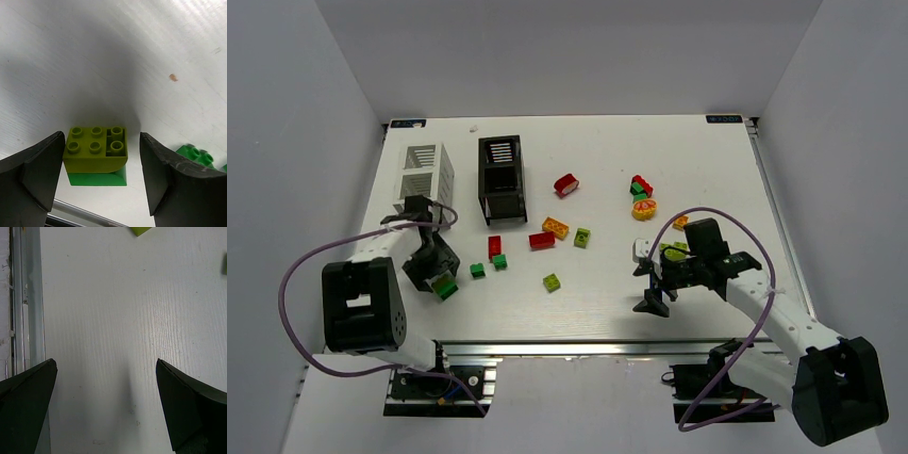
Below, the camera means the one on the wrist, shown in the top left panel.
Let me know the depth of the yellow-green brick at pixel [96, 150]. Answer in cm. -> Around 12.8 cm.
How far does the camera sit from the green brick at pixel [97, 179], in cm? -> Estimated at 14.6 cm.
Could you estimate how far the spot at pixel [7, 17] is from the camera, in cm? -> Close to 10.4 cm.
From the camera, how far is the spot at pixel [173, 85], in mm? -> Depth: 131 mm.
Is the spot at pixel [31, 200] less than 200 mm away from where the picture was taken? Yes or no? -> yes
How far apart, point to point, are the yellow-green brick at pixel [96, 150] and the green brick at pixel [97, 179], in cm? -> I'd say 3.2 cm.
